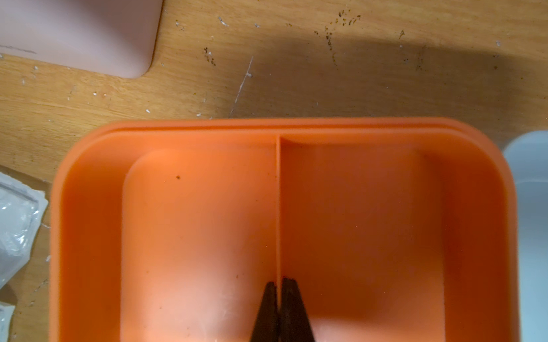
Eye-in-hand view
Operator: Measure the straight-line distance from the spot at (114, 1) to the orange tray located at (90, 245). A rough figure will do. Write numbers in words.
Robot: one hundred fifty-eight millimetres
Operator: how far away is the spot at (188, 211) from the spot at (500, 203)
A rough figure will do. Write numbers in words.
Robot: one hundred thirty-one millimetres
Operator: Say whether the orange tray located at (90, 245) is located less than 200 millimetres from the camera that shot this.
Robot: yes
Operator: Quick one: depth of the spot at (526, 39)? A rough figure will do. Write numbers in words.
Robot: two hundred thirteen millimetres
